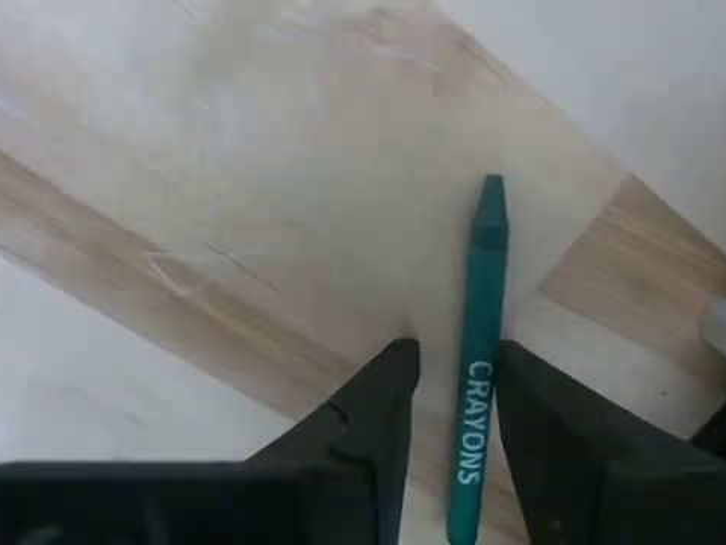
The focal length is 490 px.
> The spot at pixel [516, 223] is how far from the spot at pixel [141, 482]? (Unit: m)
around 0.080 m
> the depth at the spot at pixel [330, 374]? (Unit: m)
around 0.109 m
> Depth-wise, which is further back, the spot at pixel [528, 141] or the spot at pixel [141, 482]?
the spot at pixel [528, 141]
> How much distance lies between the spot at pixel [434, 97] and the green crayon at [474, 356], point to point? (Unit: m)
around 0.051 m
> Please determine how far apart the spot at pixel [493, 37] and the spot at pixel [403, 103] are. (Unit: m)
around 0.020 m
